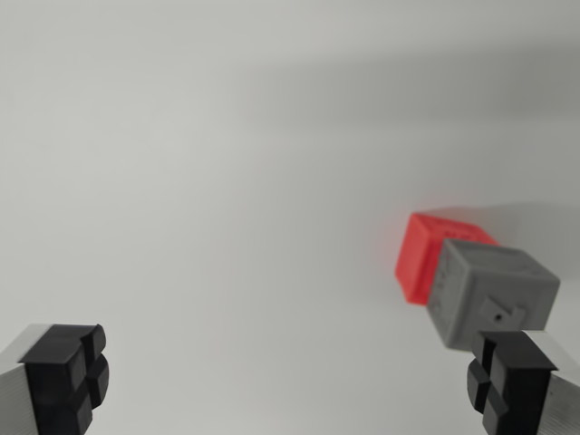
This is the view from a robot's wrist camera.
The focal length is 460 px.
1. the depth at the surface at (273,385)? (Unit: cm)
about 41.7 cm
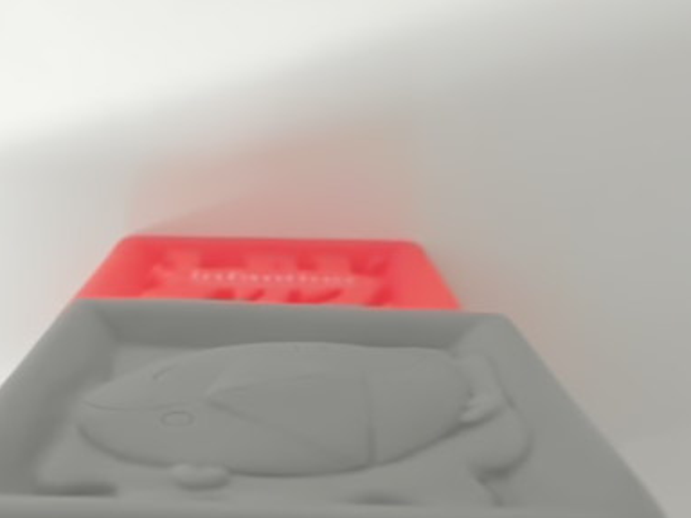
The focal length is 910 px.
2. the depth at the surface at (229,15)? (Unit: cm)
about 15.9 cm
